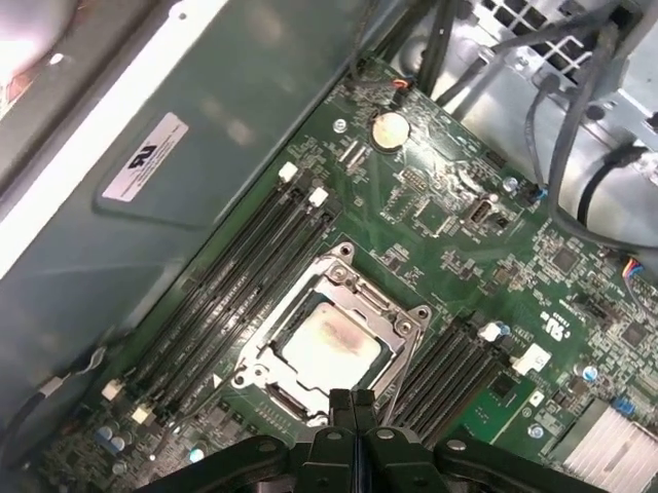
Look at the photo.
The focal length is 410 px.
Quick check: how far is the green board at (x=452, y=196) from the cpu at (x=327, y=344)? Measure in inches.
around 4.2 inches
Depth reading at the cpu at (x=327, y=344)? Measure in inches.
around 8.7 inches
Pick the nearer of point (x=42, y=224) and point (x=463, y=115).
point (x=42, y=224)
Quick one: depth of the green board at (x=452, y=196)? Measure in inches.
around 9.0 inches
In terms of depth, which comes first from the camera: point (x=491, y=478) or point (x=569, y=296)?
point (x=491, y=478)
